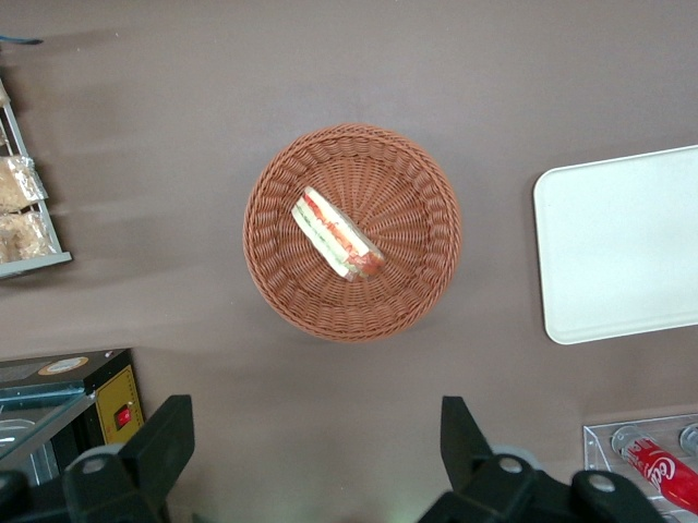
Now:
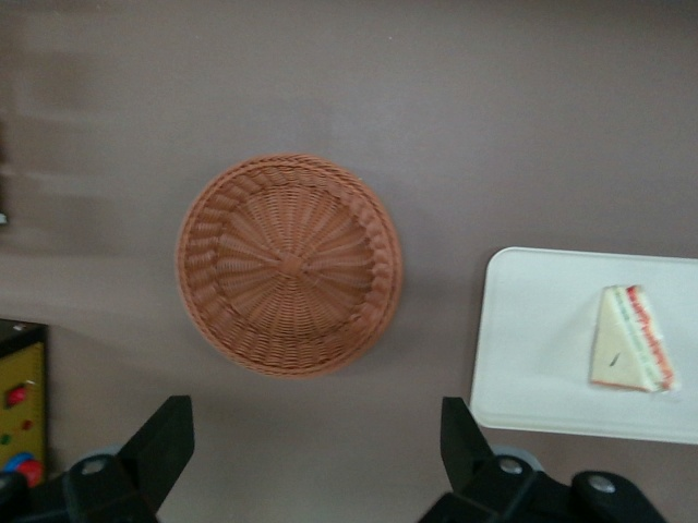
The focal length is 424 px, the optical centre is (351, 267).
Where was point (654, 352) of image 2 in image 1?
out of view
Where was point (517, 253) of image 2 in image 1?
[558, 174]
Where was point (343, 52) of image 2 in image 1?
[355, 23]
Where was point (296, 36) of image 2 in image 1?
[307, 18]
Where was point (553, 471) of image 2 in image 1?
[636, 372]
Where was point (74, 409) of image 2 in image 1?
hidden
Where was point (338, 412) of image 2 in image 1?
[423, 365]
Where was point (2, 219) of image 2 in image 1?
[67, 256]
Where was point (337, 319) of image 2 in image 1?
[405, 276]
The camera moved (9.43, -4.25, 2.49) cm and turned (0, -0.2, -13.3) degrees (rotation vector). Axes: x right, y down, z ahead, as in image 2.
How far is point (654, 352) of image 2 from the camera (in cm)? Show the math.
Match in image 1: out of view, so can't triangulate
Depth by eye ≈ 52.6 cm
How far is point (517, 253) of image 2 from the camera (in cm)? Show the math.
Match in image 1: (558, 174)
Lens distortion: small
With the camera's turn undone = (558, 174) rotated by (0, 0.2, 13.3) degrees = (576, 224)
Disparity in x = 576 - 517 = 59 px
Pixels from centre = 576 - 351 = 225 px
Depth = (focal length · move right - pixels from centre · move ahead) / disparity = (424 · 9.43 - 225 · 2.49) / 59 = (3998.32 - 560.25) / 59 = 3438.07 / 59 = 58.3 cm
